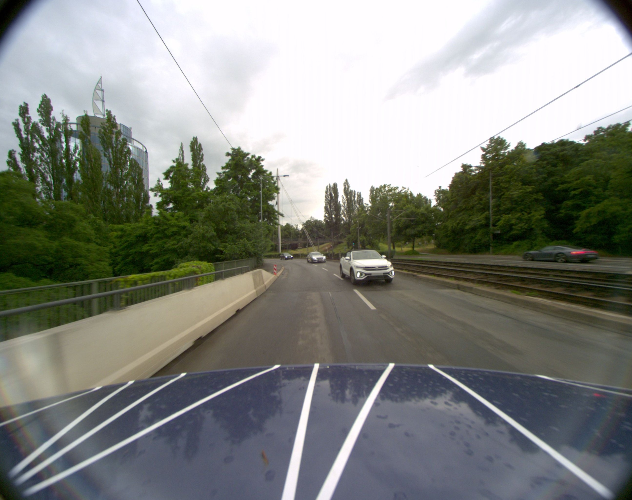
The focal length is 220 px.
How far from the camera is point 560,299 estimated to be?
243 inches

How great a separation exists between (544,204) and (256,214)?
36.0m

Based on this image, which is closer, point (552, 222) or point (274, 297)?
point (274, 297)

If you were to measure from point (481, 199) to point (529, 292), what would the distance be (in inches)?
1124

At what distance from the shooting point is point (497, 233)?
28.8 metres

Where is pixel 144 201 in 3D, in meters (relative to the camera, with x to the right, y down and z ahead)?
(-50.70, -15.07, 65.31)

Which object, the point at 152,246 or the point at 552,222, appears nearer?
the point at 152,246

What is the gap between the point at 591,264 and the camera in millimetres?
15604

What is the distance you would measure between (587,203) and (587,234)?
318cm

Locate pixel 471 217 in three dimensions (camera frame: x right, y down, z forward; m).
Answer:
(21.01, -4.78, 30.19)

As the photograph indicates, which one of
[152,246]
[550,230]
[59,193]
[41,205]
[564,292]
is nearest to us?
[564,292]

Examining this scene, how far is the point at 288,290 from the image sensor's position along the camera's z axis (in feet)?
32.5

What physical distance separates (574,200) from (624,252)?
6.48 metres

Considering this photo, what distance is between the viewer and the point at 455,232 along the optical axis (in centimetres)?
3672

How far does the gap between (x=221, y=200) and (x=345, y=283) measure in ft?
49.1

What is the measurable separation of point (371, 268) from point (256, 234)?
50.9ft

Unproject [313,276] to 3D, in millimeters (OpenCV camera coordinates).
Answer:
(-226, 1545, 14427)

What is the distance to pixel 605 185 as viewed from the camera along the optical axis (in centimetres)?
2326

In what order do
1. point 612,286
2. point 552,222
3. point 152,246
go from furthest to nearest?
1. point 552,222
2. point 152,246
3. point 612,286

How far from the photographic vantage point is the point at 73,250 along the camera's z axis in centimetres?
1273

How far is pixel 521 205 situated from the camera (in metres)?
26.1

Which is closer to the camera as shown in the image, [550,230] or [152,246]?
[152,246]

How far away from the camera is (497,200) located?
28.0m
